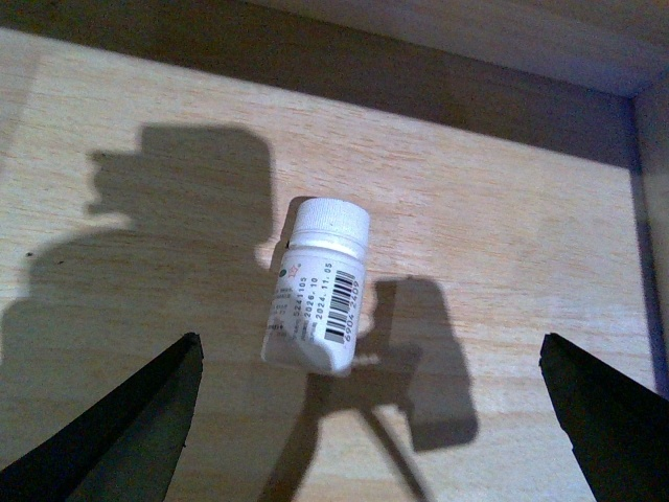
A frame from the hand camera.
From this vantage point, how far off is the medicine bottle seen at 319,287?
approx. 5.0 inches
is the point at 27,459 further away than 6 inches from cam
no
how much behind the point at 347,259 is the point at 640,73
approx. 2.7 inches
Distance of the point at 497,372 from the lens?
approx. 6.4 inches
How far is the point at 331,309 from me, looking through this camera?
approx. 5.0 inches
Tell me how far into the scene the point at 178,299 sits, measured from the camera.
approx. 5.7 inches
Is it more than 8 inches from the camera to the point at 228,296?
no
